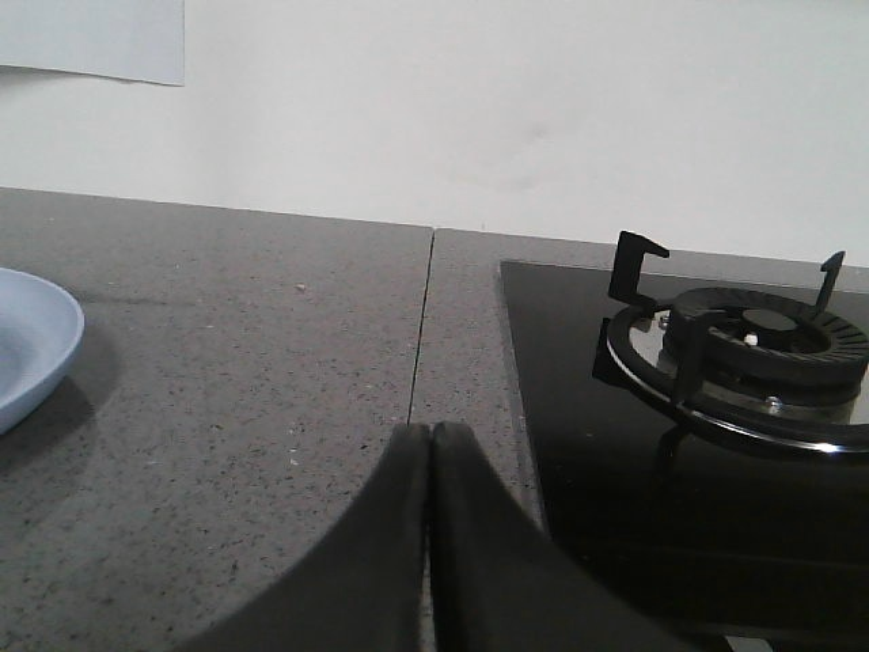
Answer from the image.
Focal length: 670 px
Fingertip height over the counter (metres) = 0.096
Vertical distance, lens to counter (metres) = 0.169
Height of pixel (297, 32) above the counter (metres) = 0.162
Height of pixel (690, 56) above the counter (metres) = 0.169
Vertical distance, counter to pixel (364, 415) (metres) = 0.000
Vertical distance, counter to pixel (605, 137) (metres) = 0.093
